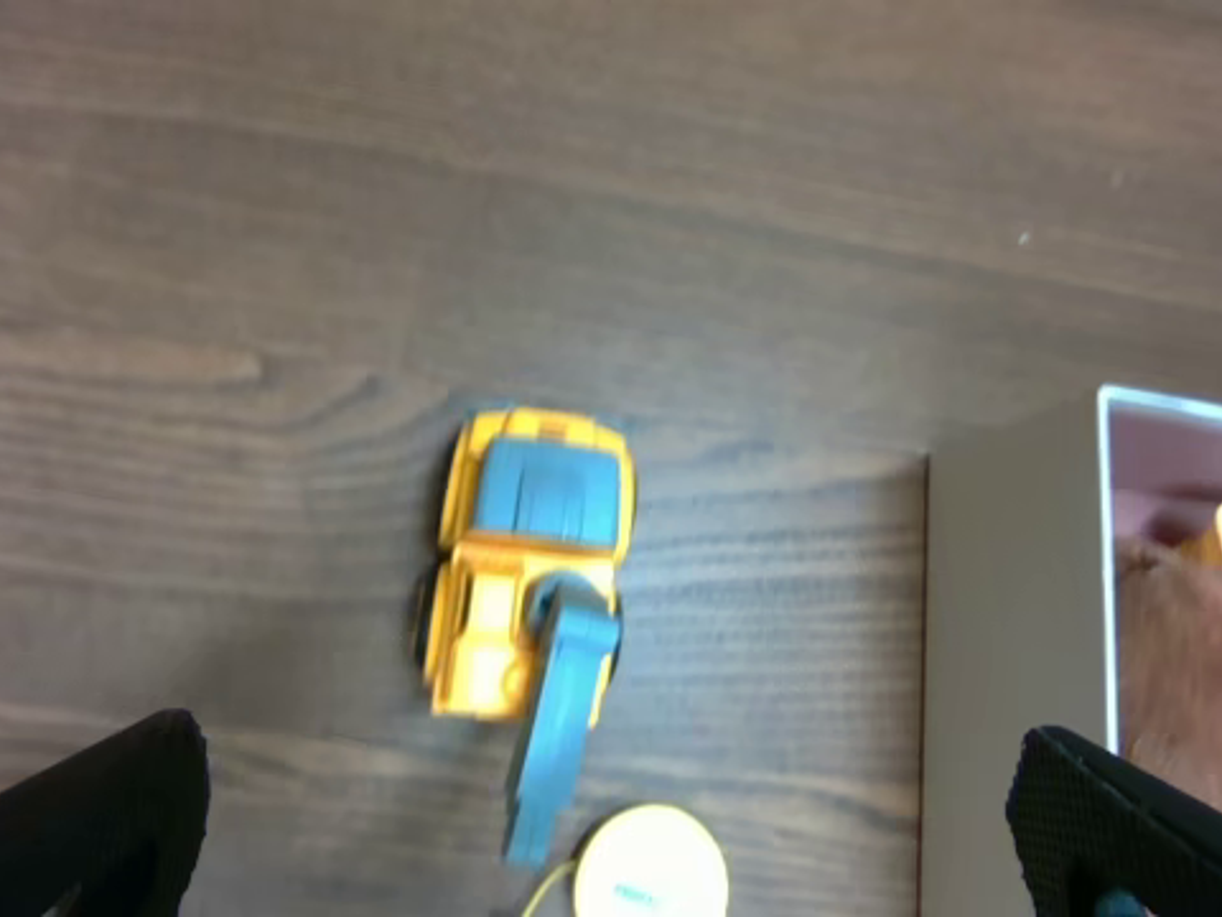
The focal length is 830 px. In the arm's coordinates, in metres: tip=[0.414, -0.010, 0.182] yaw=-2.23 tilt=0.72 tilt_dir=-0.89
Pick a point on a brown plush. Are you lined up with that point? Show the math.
Brown plush: at (1218, 727)
Spot straight below the gripper: (519, 705)
Gap right in the picture ≈ 0.192 m
Gap up in the picture ≈ -0.007 m
Picture right, in the arm's axes = (cos(yaw), sin(yaw)) = (cos(-2.23), sin(-2.23)) = (-0.612, -0.790)
Picture up, in the arm's axes = (-sin(yaw), cos(yaw)) = (0.790, -0.612)
Move = gap right * picture right + gap up * picture up = 0.192 * (-0.612, -0.790) + (-0.007) * (0.790, -0.612) = (-0.123, -0.147) m
Target = tip + move = (0.414, -0.010) + (-0.123, -0.147) = (0.291, -0.157) m
Length of the move = sqrt((-0.123)^2 + (-0.147)^2) = 0.192 m
Lined up (within 0.02 m)? 0.192 >= 0.02, so no
